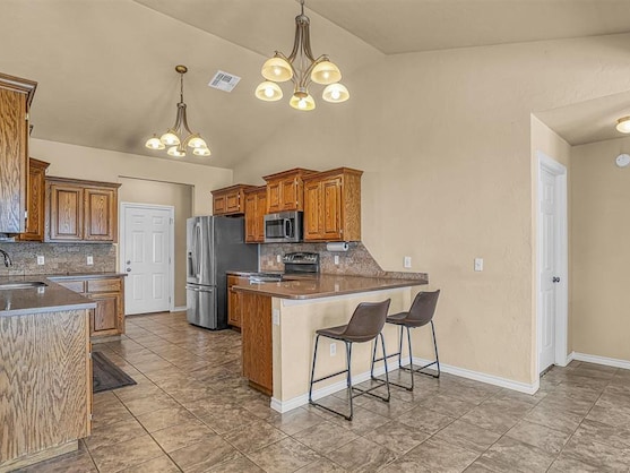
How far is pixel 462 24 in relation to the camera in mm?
3254

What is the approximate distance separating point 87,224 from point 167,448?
162 inches

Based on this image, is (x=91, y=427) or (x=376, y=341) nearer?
(x=91, y=427)

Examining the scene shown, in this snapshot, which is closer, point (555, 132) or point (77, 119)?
point (555, 132)

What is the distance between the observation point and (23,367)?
7.64 feet

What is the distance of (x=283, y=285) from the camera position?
370 centimetres

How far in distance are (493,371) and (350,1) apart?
355 centimetres

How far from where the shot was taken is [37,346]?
2.38 metres

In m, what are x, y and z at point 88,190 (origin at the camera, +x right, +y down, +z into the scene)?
(-3.20, -0.65, 5.62)

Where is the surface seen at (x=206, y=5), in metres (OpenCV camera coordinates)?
(-1.01, -2.16, 3.65)

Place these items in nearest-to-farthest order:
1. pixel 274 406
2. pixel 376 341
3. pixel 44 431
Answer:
pixel 44 431 < pixel 274 406 < pixel 376 341

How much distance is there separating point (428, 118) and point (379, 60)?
1041mm

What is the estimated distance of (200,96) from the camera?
17.2 ft

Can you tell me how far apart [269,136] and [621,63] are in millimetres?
4660

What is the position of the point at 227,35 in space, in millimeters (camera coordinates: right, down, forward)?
(-942, -2186, 4245)

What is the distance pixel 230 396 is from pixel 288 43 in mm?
3632

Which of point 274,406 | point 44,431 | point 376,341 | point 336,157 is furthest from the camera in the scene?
point 336,157

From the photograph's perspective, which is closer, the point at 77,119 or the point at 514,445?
the point at 514,445

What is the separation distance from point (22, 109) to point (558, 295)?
5064 mm

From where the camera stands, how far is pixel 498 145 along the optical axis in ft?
11.8

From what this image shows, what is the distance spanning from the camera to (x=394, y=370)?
13.1 feet

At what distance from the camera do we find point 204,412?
9.99 ft

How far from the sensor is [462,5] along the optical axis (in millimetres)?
2936
